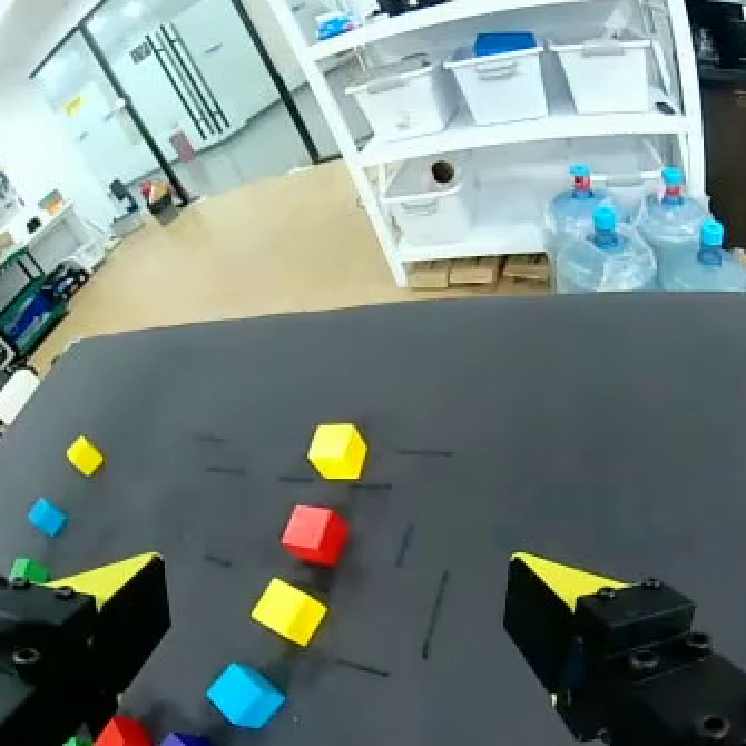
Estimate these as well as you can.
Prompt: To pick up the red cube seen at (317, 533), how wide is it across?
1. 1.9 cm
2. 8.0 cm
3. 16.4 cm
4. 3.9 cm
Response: 4

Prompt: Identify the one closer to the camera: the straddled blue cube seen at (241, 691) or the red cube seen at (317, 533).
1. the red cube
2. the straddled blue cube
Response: 2

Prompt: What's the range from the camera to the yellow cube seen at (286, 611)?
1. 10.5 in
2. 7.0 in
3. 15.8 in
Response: 1

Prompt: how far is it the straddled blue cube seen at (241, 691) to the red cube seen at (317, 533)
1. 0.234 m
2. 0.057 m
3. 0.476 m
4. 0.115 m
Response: 4

